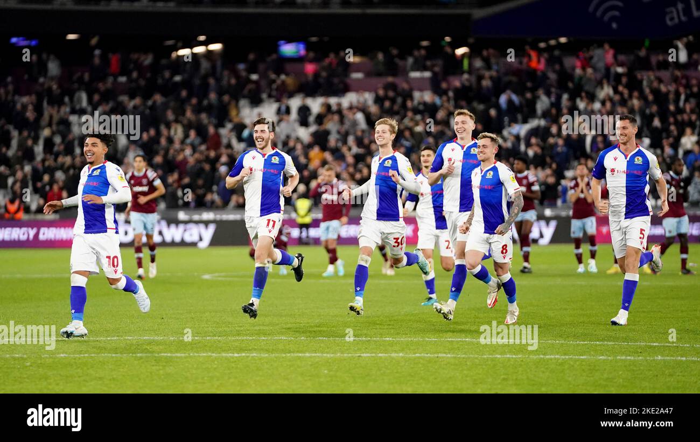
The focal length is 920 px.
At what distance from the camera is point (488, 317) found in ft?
41.6

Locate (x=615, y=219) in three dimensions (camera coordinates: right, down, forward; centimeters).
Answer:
(348, -2, 1208)

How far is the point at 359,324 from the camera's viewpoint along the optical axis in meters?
11.9

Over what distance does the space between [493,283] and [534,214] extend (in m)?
9.29

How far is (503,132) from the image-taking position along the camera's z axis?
34531 millimetres

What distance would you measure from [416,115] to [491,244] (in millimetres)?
24561

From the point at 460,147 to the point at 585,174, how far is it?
8.86 m

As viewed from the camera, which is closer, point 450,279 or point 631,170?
point 631,170

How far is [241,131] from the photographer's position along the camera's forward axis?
35.8 metres

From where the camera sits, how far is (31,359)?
9.05 meters

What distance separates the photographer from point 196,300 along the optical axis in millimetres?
15188

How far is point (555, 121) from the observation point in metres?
35.0

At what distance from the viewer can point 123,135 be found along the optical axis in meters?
36.5

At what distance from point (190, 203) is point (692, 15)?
18.4 meters

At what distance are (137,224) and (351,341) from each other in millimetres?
10627

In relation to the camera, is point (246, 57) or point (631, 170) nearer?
point (631, 170)

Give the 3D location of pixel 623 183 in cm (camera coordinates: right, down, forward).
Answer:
(356, -49, 1198)

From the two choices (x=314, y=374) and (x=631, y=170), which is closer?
(x=314, y=374)

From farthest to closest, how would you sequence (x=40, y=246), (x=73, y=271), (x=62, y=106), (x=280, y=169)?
(x=62, y=106), (x=40, y=246), (x=280, y=169), (x=73, y=271)

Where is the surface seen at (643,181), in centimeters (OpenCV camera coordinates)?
(380, -51, 1192)

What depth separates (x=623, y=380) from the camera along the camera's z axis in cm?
793

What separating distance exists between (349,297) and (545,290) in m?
3.71

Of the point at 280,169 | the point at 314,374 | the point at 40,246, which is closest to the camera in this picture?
the point at 314,374
